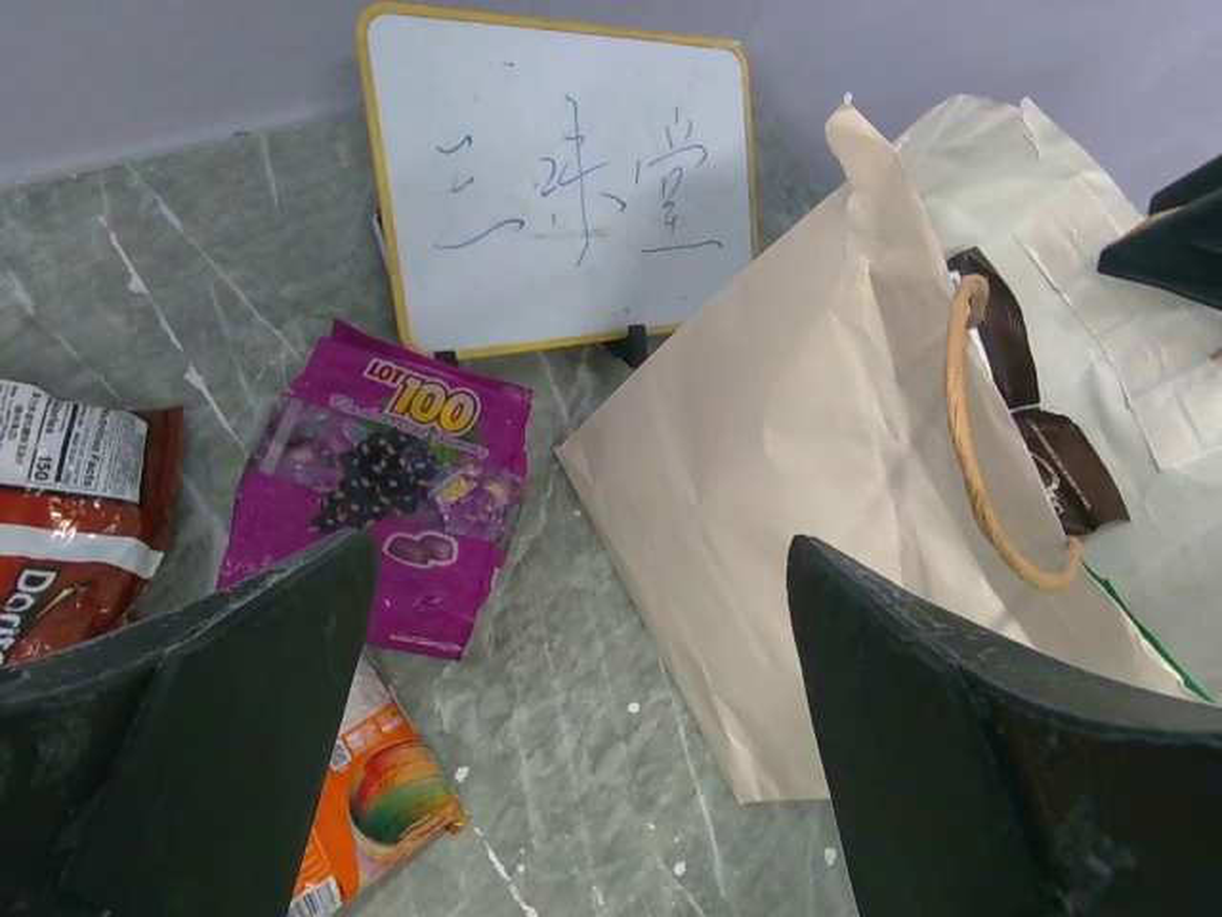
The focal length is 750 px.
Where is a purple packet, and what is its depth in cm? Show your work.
Pixel: (388, 440)
Endpoints: (257, 447), (509, 536)
Apparent size = sqrt((509 - 257)**2 + (536 - 447)**2) = 267 px
True size ~ 14.3 cm
Distance from the camera = focal length * true size / apparent size = 750 * 14.3 / 267 = 40.2 cm
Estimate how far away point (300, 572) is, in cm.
11.8
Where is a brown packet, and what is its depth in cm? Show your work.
Pixel: (1079, 488)
Endpoints: (962, 252), (1099, 525)
Apparent size = sqrt((1099 - 962)**2 + (525 - 252)**2) = 305 px
True size ~ 16.2 cm
Distance from the camera = focal length * true size / apparent size = 750 * 16.2 / 305 = 39.8 cm
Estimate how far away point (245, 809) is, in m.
0.098
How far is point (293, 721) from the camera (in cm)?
11.2
